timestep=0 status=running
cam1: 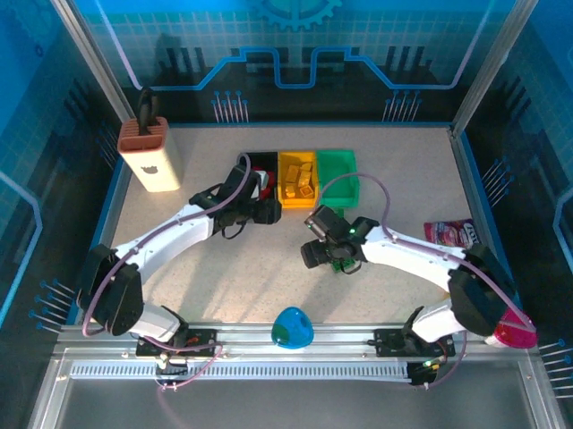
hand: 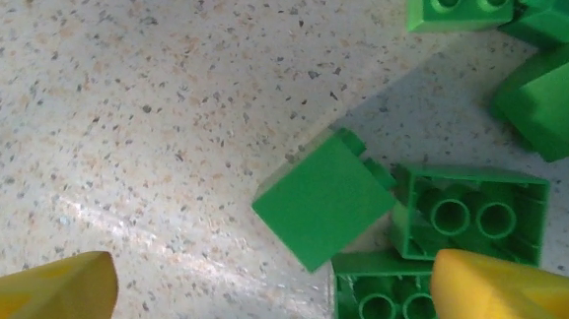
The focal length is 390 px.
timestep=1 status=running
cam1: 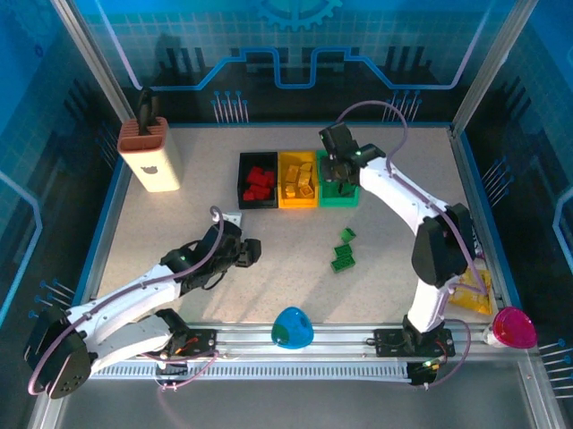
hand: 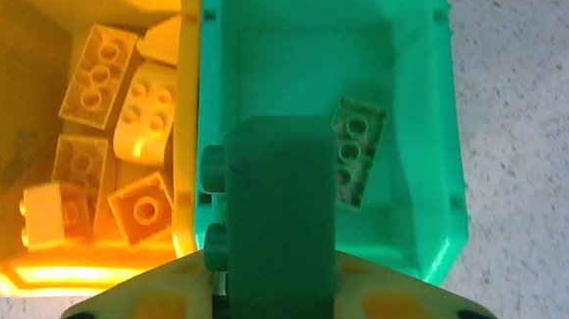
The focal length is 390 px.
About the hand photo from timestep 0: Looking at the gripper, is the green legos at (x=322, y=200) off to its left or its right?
Right
